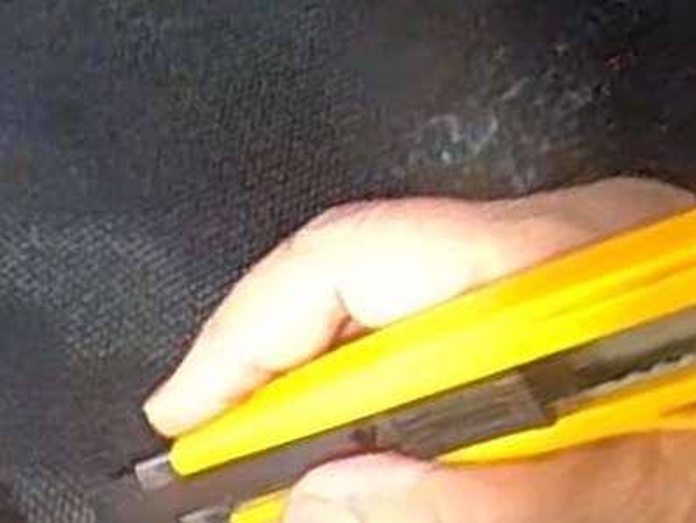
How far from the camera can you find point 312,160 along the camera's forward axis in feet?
1.049

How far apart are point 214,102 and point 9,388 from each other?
0.081m

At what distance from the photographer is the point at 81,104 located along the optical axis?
32.4cm

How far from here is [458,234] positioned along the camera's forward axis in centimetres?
23.3

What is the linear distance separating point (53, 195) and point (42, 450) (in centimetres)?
5.9

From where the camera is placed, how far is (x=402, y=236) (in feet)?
0.777

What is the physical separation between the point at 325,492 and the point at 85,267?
9.9 cm

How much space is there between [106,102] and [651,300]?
0.163 m

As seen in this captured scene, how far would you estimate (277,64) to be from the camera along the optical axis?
32.7 cm

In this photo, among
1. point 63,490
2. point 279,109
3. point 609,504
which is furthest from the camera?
point 279,109

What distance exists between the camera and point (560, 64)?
12.83 inches

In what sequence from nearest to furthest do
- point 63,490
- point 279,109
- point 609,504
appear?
point 609,504
point 63,490
point 279,109

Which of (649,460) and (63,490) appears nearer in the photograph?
(649,460)

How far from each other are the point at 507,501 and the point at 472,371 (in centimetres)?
2.2

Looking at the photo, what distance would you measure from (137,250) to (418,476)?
108mm

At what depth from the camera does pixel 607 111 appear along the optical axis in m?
0.324

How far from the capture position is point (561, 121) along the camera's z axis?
1.055 feet

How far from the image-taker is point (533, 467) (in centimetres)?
22.6

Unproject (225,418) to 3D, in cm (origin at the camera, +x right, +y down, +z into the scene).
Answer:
(-2.2, 2.9, 25.1)

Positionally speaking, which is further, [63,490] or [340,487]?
[63,490]

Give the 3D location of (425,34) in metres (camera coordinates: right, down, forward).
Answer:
(0.018, -0.054, 0.327)

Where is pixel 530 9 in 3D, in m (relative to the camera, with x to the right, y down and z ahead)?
(0.044, -0.061, 0.330)
